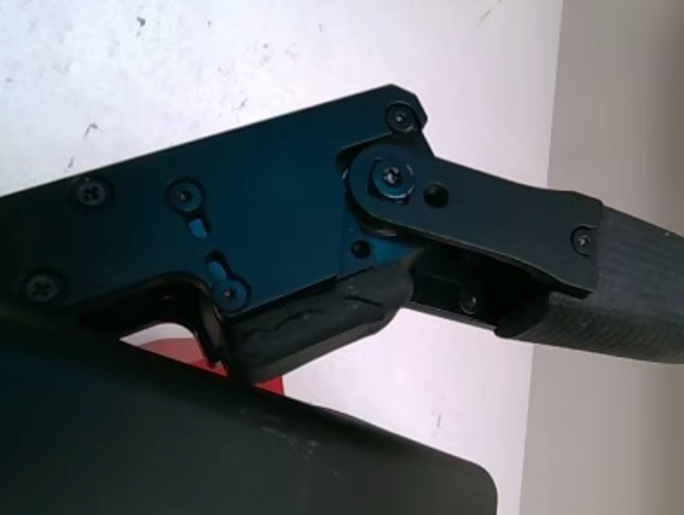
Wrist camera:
If I'm looking through this camera, how far away is the spot at (319, 33)? Tell me briefly.
The spot at (319, 33) sits about 0.358 meters away.
Please report the distance between the lens and the spot at (658, 186). Tell me briefly.
About 0.842 meters from the camera.
Report the depth value at the spot at (174, 191). Tell me briefly.
Somewhere near 0.084 meters.
So how far away from us is the spot at (677, 514) in this picture? Tell me briefly.
Approximately 0.686 meters.
Which one is deeper in the image, the spot at (35, 21) or the spot at (232, 16)? Tell me briefly.
The spot at (232, 16) sits farther back.
